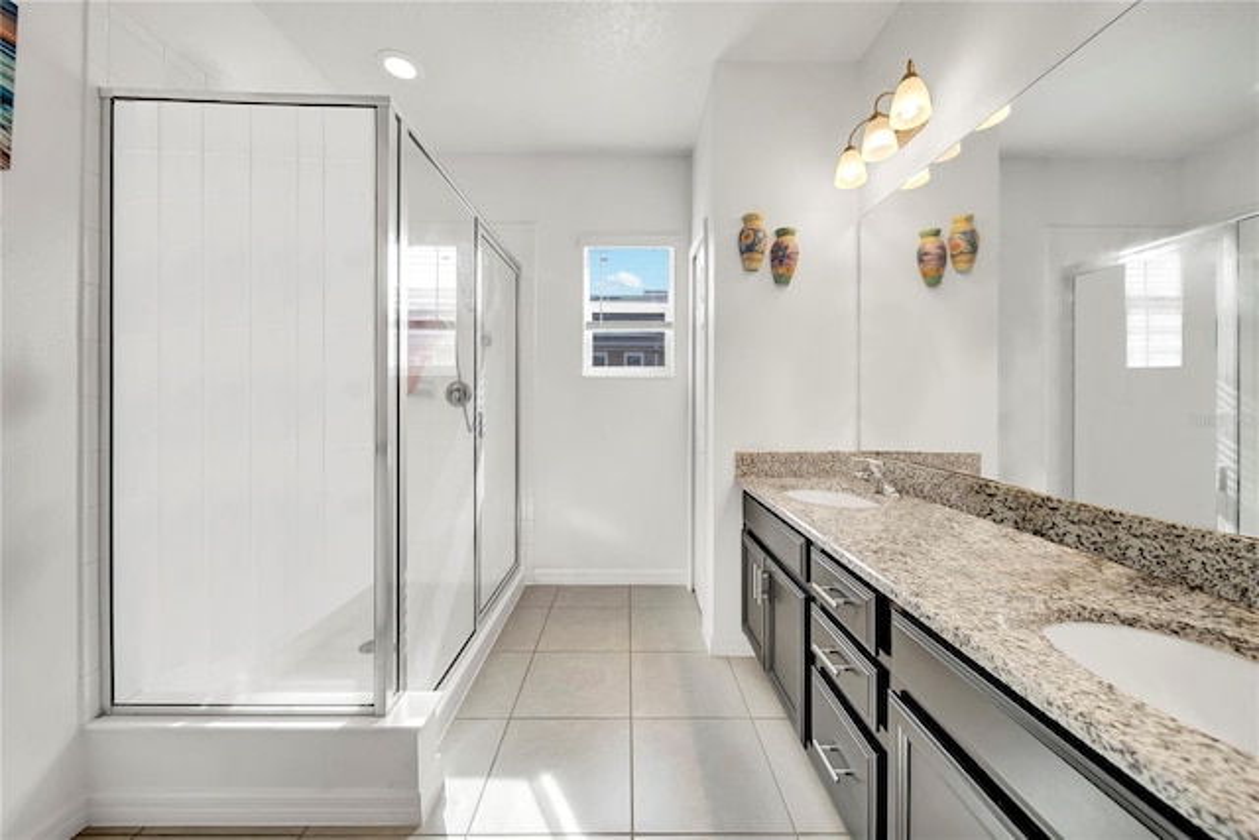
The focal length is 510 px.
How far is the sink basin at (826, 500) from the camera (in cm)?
202.1
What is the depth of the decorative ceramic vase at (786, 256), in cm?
233.2
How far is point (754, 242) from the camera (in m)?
2.324
